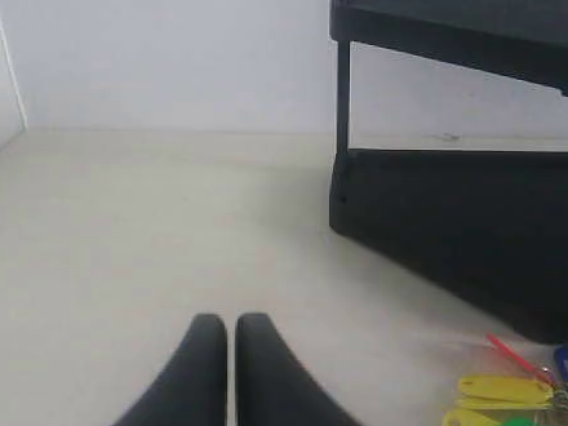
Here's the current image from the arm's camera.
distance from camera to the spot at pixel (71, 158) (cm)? 69.0 cm
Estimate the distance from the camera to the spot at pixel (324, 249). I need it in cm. 51.4 cm
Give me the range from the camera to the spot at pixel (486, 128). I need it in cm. 69.3 cm
